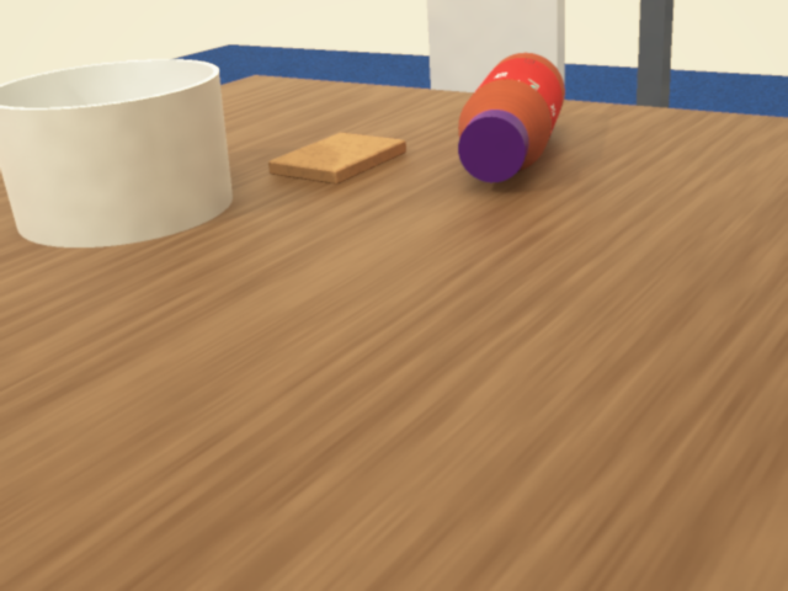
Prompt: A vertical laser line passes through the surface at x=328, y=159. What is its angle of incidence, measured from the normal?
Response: 0°.

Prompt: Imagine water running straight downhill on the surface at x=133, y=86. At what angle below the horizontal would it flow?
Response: 88°.

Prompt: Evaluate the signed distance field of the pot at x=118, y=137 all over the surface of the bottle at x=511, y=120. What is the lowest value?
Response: 11 centimetres.

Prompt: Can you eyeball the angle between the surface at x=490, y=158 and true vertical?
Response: 0°.

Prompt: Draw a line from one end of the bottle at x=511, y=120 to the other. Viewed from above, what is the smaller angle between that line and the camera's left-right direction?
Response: 75°.

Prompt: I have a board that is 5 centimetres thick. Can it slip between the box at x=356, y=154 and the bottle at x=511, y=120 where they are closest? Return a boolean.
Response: False

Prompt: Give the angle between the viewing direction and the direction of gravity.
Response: 66°.

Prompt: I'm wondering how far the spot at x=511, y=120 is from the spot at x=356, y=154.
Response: 10 centimetres.

